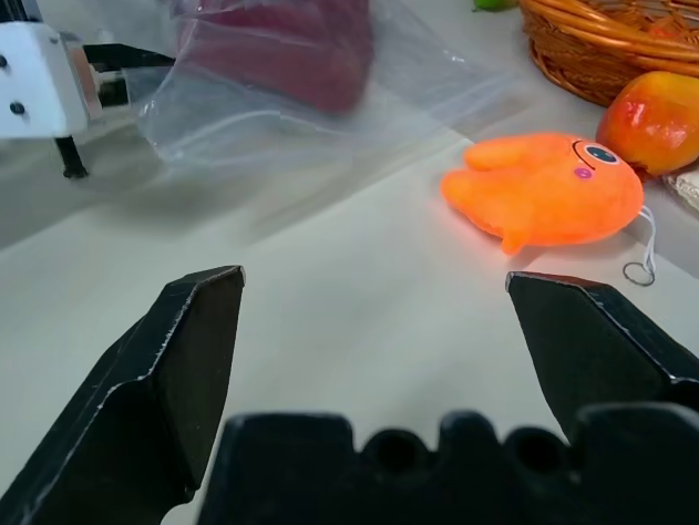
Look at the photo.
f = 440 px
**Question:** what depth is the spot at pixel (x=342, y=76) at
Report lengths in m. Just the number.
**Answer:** 0.337

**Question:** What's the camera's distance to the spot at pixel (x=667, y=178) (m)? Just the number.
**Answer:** 0.276

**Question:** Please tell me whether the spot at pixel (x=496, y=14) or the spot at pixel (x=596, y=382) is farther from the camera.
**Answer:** spot at pixel (x=496, y=14)

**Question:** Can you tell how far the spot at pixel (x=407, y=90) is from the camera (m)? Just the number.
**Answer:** 0.351

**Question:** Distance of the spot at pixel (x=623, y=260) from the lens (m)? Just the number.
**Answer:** 0.245

